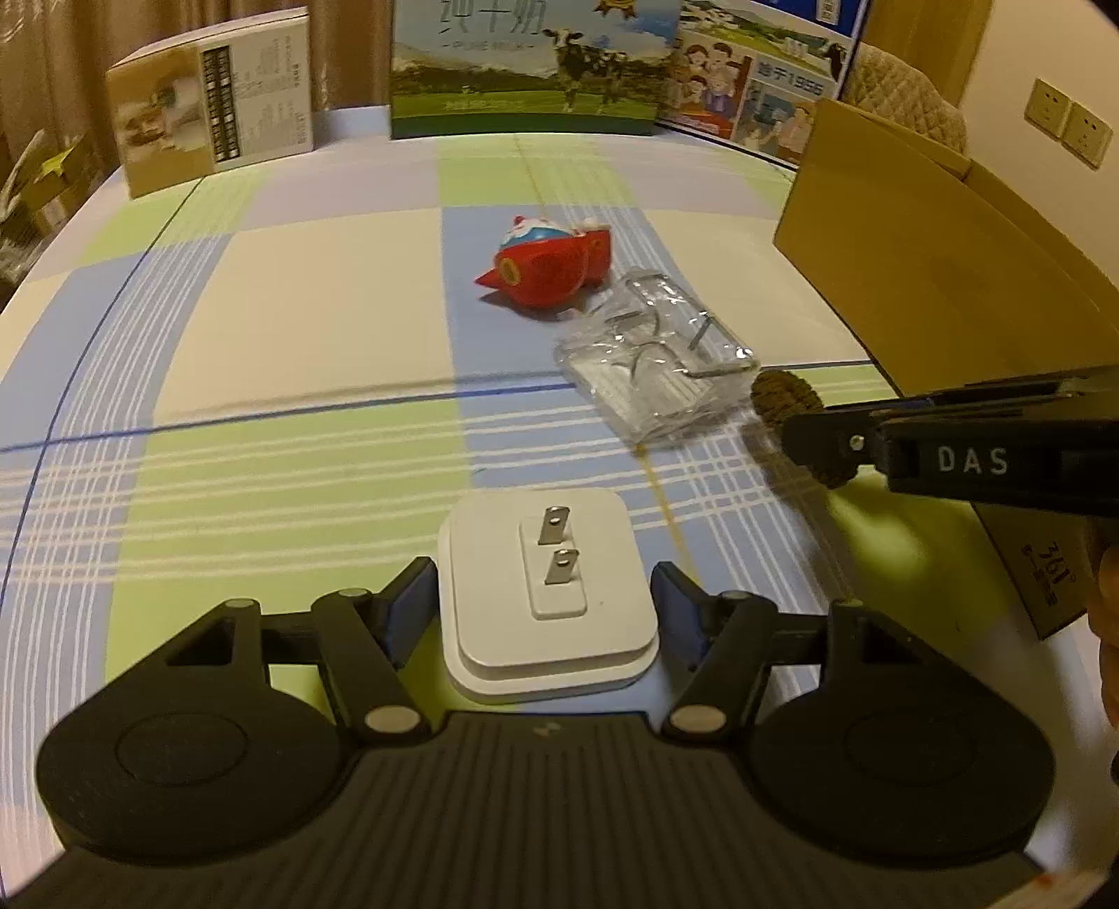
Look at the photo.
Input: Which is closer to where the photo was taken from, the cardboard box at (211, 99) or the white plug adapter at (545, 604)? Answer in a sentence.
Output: In the comparison between the cardboard box at (211, 99) and the white plug adapter at (545, 604), the closer to the camera is the white plug adapter.
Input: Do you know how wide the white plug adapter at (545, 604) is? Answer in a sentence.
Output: The estimated width of the white plug adapter at (545, 604) is 5.5 cm.
